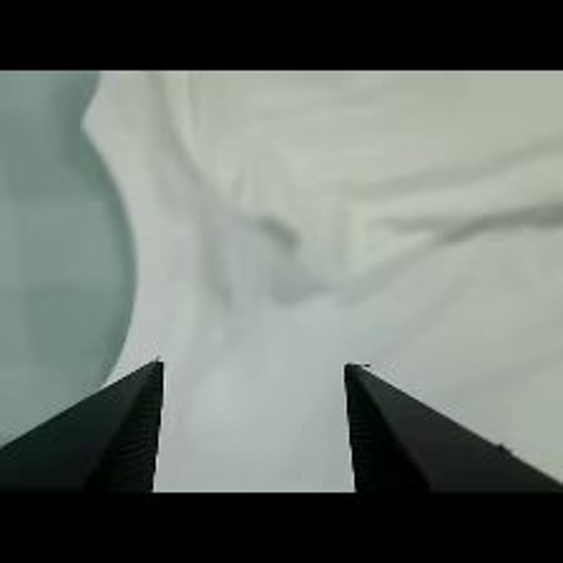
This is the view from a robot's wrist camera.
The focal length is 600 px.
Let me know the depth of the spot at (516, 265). 13.0 inches
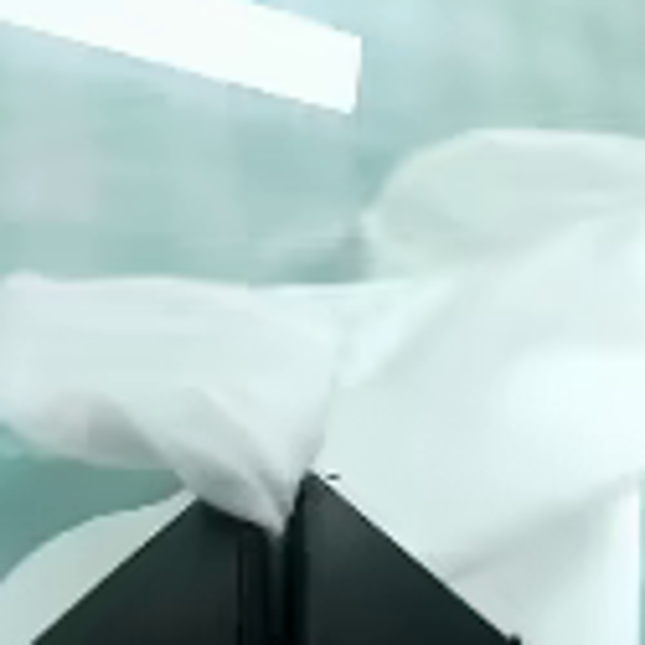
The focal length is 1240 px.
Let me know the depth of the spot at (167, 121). 22.3 inches
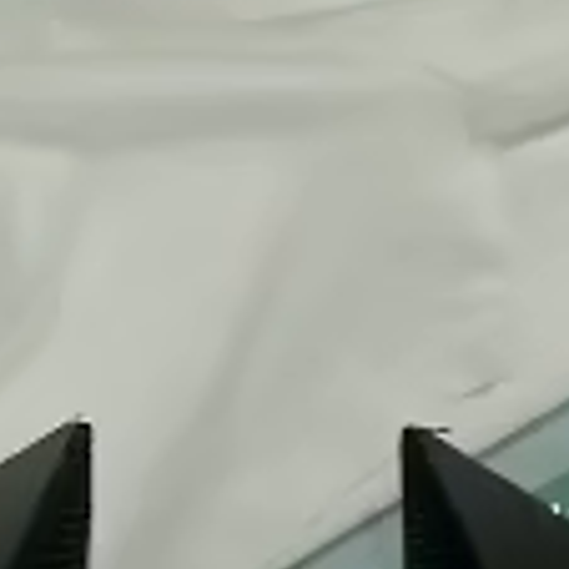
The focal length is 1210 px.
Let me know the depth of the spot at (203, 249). 12.8 inches
